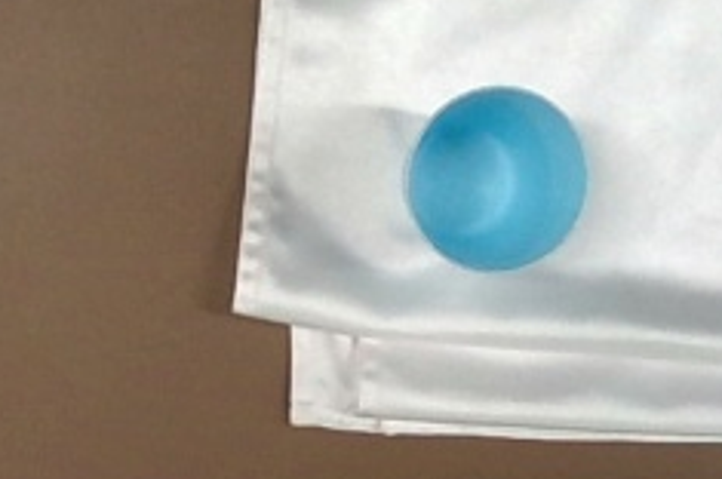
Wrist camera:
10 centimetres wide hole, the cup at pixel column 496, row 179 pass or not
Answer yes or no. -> Yes.
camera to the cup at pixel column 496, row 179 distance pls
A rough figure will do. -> Maybe 19 inches.
